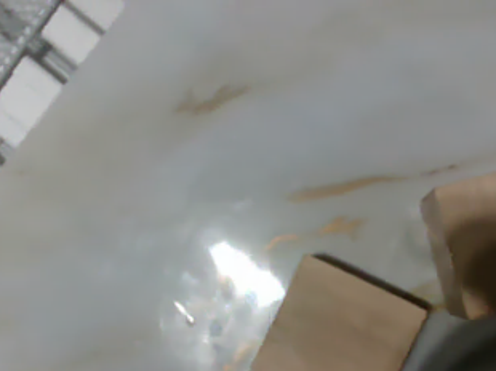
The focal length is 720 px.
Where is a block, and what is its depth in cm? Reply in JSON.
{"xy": [344, 327], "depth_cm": 26.2}
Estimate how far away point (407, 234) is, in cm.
30.7
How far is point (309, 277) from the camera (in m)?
0.262
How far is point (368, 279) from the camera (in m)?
0.309
